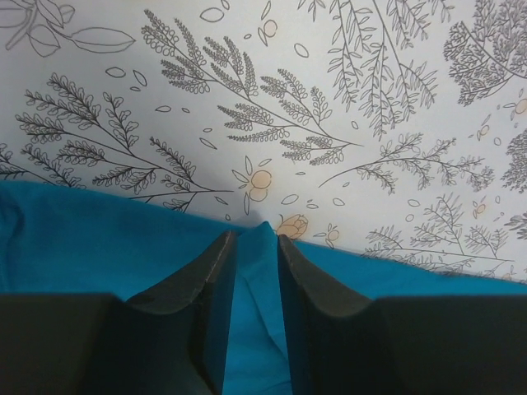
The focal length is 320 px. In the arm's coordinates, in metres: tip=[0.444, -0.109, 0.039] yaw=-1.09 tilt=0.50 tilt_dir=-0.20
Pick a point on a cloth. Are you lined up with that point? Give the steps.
Cloth: pixel (70, 240)
Where the gripper would land: (240, 215)
Gap right in the picture ≈ -0.080 m
Gap up in the picture ≈ 0.003 m
Picture right, in the arm's axes = (cos(yaw), sin(yaw)) = (cos(-1.09), sin(-1.09)) = (0.462, -0.887)
Picture up, in the arm's axes = (-sin(yaw), cos(yaw)) = (0.887, 0.462)
Move = gap right · picture right + gap up · picture up = -0.080 · (0.462, -0.887) + 0.003 · (0.887, 0.462) = (-0.034, 0.072) m
Goal = tip + move = (0.444, -0.109) + (-0.034, 0.072) = (0.410, -0.037) m
Distance to move = √((-0.034)² + 0.072²) = 0.080 m
Lined up (within 0.02 m)? 0.080 ≥ 0.02, so no
